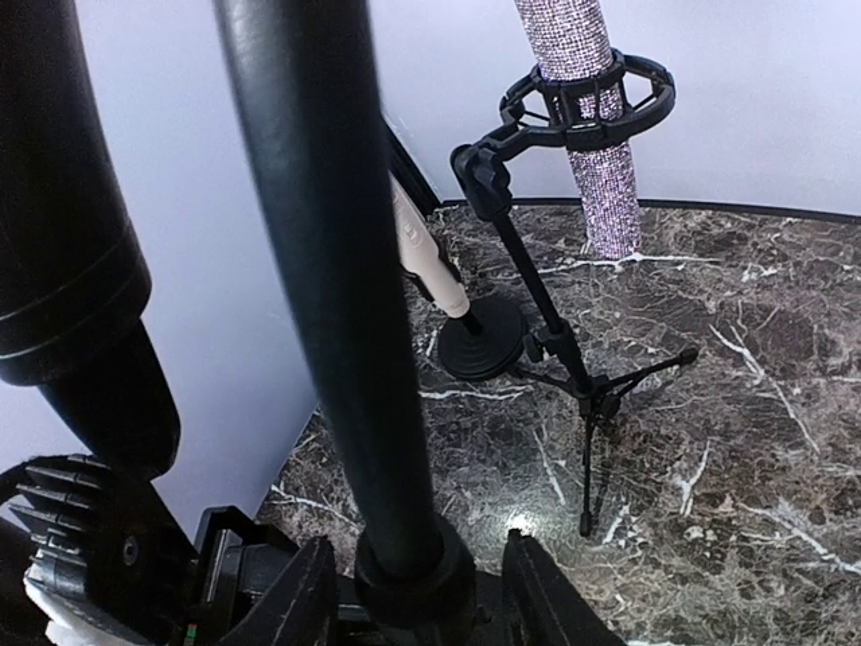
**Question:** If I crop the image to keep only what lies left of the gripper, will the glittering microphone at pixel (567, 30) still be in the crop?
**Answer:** No.

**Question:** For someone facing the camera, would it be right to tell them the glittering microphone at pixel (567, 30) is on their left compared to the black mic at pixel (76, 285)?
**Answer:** Yes.

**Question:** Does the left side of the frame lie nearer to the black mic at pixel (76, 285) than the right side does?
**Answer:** Yes.

